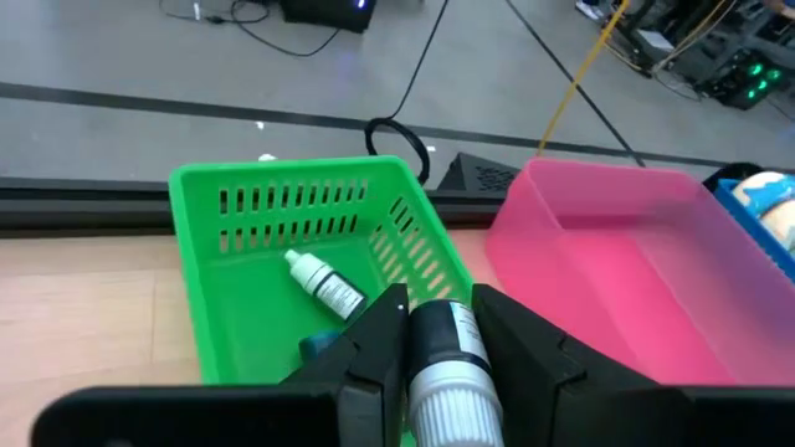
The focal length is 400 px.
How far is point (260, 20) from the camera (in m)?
1.944
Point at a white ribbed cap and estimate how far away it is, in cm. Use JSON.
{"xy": [456, 407], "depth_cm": 6.8}
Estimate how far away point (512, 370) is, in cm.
7.6
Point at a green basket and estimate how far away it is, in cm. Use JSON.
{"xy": [301, 245], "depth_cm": 22.5}
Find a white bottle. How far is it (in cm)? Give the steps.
Location: (326, 284)
Endpoints: (285, 253), (355, 309)
Size in pixels = sqrt((355 - 285)^2 + (309 - 253)^2) = 90 px
True size ≈ 4.7 cm
Depth = focal length * true size / size in pixels = 400 * 4.7 / 90 = 20.9 cm
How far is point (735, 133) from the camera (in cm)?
345.2
